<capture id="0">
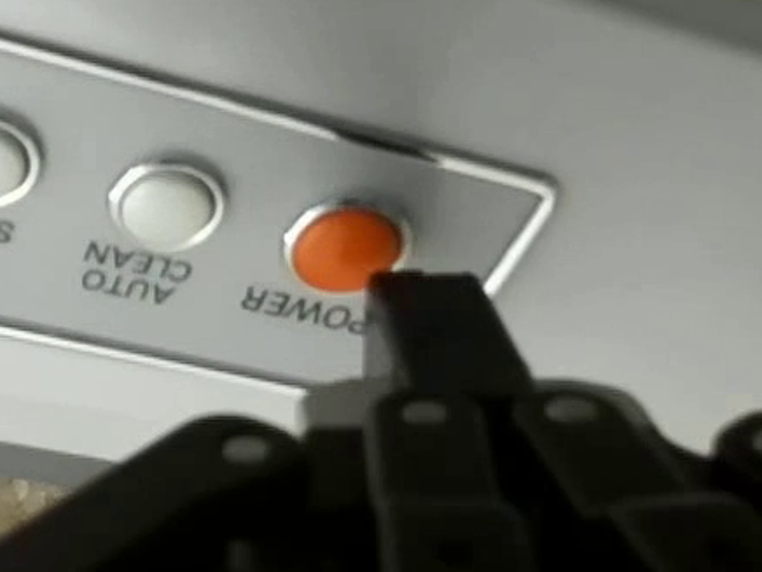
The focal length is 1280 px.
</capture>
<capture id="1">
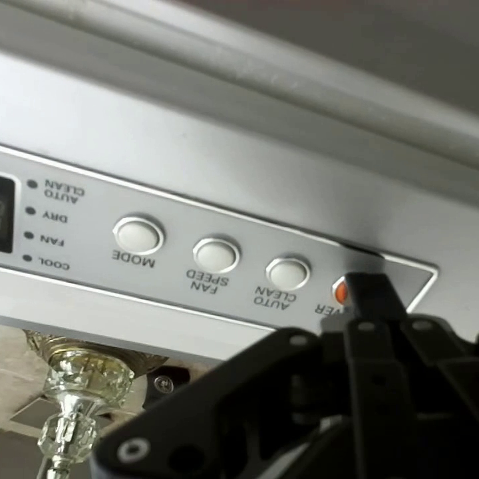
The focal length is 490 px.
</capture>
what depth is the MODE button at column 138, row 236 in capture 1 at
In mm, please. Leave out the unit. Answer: 154
